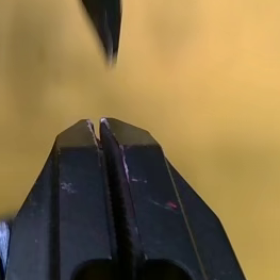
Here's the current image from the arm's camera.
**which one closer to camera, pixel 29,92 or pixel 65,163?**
Pixel 65,163 is in front.

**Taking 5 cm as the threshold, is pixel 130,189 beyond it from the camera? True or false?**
true

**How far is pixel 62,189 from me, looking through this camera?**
Estimated at 6.6 cm.

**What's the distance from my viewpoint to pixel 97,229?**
The camera is 6.2 cm from pixel 97,229.

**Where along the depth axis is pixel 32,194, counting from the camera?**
Maybe 6.9 cm.

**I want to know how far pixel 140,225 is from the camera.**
I'd estimate 6.4 cm.

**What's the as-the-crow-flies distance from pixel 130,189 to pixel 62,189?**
It comes to 1.1 cm.

